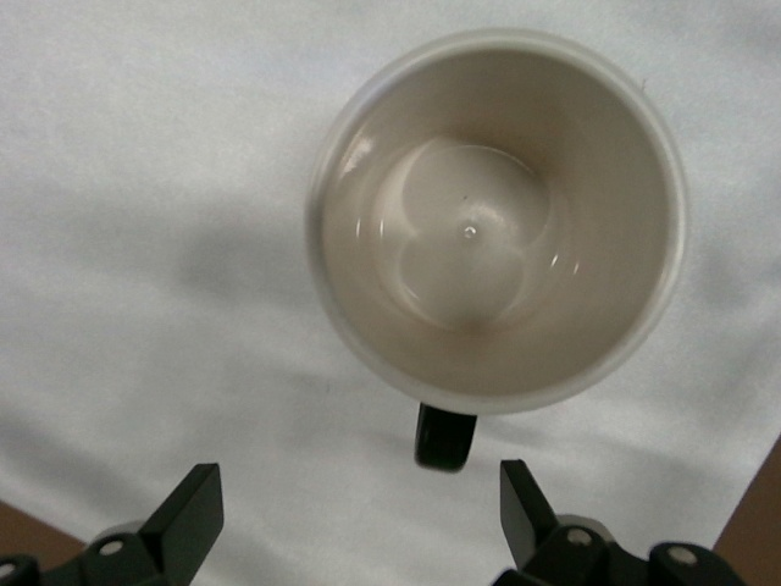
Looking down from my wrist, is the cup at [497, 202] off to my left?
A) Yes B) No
B
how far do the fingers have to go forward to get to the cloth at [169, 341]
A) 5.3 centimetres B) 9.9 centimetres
A
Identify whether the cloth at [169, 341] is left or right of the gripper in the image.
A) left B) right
A
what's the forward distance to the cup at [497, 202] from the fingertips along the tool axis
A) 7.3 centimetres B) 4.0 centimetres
B
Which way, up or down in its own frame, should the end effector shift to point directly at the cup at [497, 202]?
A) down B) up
B
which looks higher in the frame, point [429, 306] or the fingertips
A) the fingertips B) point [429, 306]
B
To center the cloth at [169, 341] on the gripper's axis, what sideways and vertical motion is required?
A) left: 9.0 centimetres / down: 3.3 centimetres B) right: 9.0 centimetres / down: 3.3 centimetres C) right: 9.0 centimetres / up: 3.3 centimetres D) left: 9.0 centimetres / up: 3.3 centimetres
D
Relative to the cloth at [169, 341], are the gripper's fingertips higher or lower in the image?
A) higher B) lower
B
